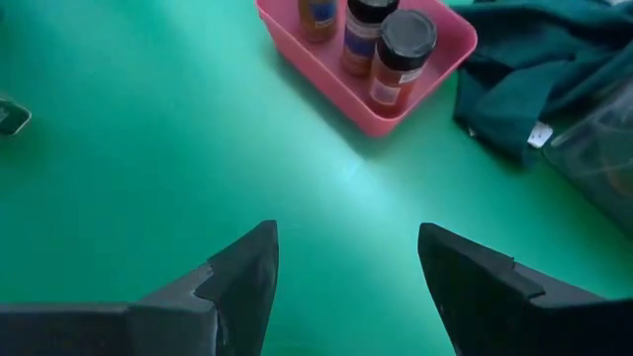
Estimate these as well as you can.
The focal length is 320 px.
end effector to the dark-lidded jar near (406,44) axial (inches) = 6.6
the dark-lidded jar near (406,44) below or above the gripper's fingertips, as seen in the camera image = above
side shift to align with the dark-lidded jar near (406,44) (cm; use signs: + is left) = -5.4
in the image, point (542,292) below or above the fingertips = below
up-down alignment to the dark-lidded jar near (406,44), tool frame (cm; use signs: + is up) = 6.6
